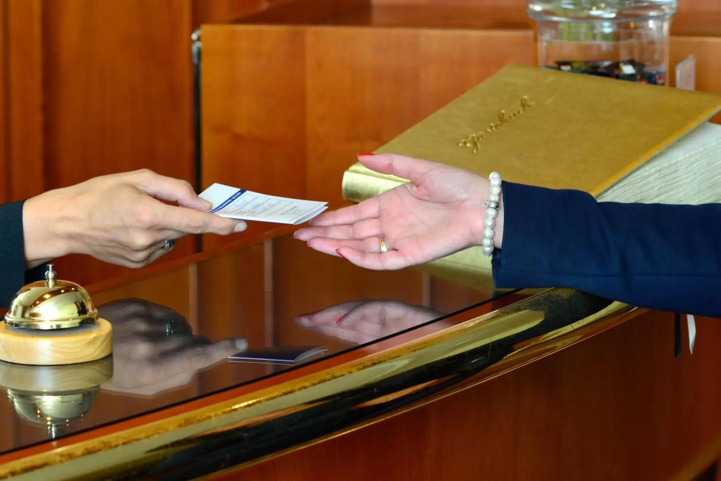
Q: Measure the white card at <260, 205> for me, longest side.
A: 0.11 meters
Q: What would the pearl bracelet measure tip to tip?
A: 0.07 meters
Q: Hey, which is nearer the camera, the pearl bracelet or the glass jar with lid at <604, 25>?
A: the pearl bracelet
